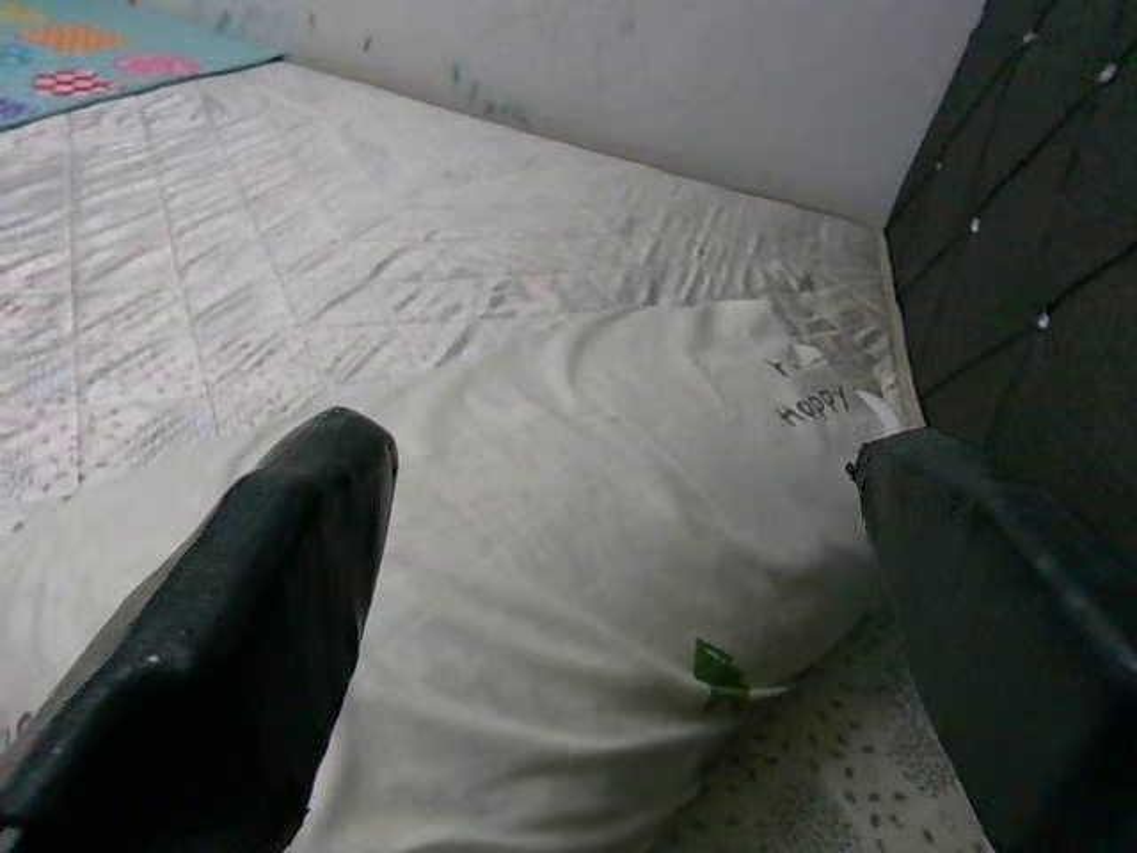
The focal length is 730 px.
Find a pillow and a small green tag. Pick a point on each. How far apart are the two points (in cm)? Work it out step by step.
Pillow: at (629, 550), depth ≈ 35.3 cm
Small green tag: at (716, 667), depth ≈ 34.8 cm
Offset in the image plane ≈ 6.8 cm
Depth offset = 35.3 - 34.8 = 0.5 cm
Straight-line distance = √(offset in the image plane² + depth offset²) = √(6.8² + 0.5²) = 6.8 cm
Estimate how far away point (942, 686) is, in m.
0.08
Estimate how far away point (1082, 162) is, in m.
0.61
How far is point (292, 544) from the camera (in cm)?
6.6
